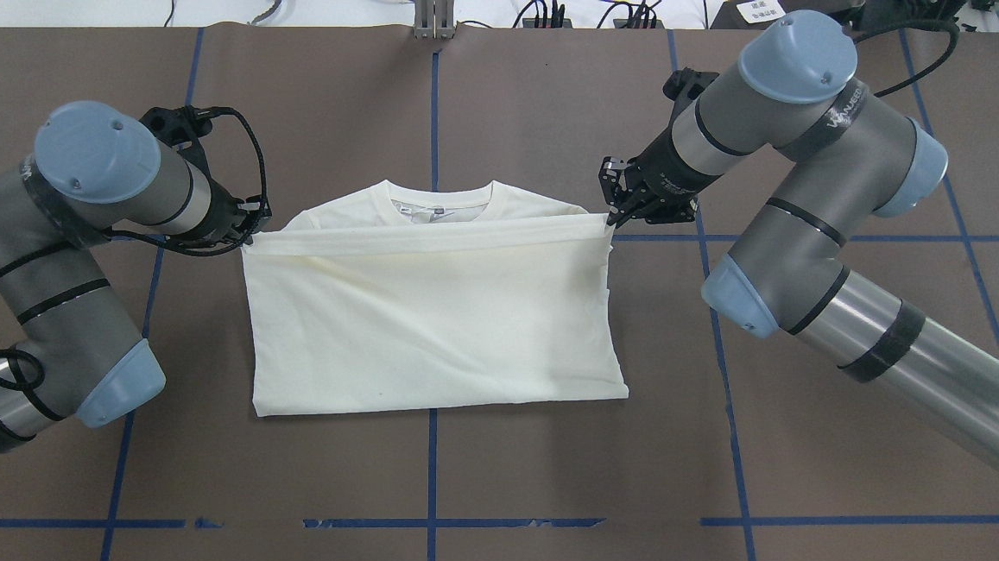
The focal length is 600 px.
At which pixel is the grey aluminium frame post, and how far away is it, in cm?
(433, 18), 98.9 cm
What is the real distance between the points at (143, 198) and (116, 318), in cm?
10.5
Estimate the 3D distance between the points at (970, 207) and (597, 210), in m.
0.57
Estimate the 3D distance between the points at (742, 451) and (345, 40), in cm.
88.7
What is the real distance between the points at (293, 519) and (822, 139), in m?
0.69
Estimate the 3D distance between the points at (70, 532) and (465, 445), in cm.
50.1
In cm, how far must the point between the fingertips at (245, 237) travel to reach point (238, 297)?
11.2
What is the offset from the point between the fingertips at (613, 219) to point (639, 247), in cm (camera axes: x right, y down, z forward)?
6.9, 2.4, 11.1
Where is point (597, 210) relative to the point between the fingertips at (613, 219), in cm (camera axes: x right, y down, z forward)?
1.3, -3.5, 13.5
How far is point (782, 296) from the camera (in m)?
0.53
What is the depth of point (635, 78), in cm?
100.8
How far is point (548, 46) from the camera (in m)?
1.03
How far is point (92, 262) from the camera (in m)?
0.51
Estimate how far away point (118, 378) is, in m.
0.49
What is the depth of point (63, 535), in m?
0.74
